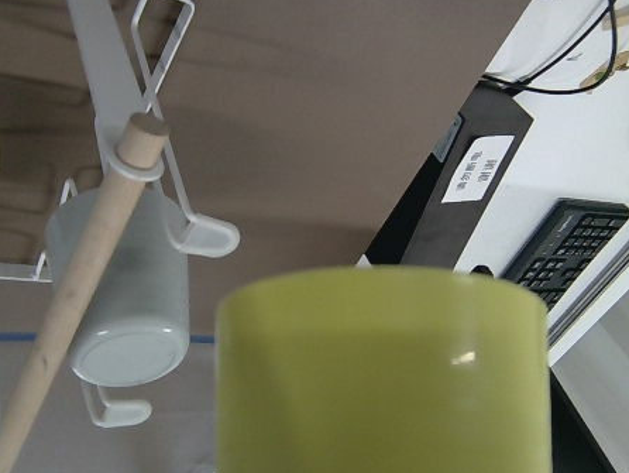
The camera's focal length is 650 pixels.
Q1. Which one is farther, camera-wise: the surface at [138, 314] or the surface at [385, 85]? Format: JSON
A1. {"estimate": "surface at [385, 85]"}

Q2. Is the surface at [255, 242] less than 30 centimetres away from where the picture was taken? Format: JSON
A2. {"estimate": false}

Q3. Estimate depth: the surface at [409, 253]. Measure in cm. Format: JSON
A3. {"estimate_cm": 67.6}

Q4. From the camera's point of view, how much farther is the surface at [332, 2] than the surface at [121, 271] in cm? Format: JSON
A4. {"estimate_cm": 9.6}

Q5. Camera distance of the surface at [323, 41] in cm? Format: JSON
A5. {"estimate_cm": 41.8}

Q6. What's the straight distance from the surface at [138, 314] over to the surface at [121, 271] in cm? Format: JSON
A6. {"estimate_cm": 2.2}

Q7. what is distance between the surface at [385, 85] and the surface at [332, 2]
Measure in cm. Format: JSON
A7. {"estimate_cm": 8.3}

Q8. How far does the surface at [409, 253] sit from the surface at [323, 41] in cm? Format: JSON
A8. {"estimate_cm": 30.9}

